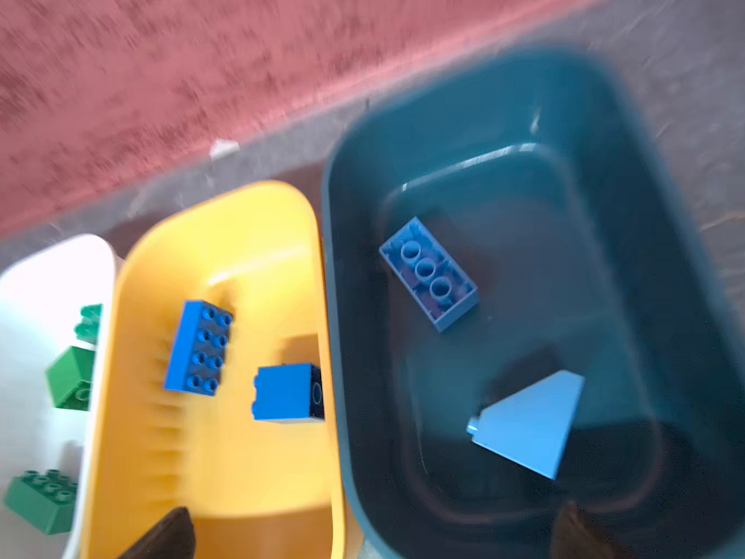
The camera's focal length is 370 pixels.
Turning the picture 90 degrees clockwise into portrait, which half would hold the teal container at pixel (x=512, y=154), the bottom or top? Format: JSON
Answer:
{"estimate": "bottom"}
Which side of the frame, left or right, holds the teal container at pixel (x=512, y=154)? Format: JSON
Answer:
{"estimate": "right"}
